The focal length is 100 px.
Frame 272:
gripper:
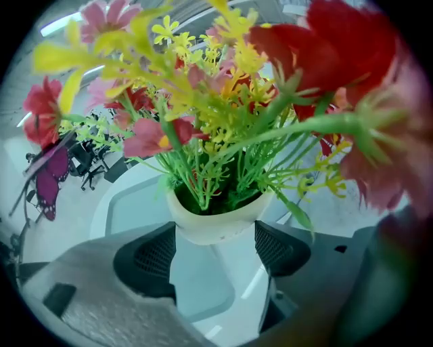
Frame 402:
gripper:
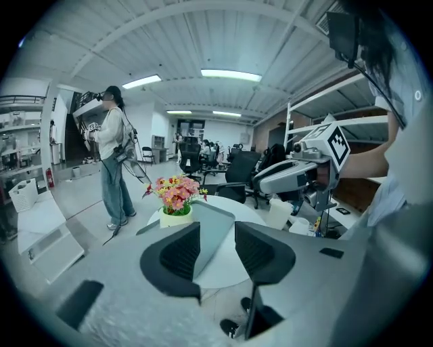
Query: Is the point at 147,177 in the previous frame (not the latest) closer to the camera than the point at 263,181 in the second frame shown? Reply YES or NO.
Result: NO.
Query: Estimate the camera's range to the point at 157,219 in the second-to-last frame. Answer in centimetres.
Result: 20.1
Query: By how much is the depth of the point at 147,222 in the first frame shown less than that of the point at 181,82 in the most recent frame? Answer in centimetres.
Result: 221.3
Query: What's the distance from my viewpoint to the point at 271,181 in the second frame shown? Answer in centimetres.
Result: 14.7
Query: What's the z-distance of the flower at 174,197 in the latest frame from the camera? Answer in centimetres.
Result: 25.9
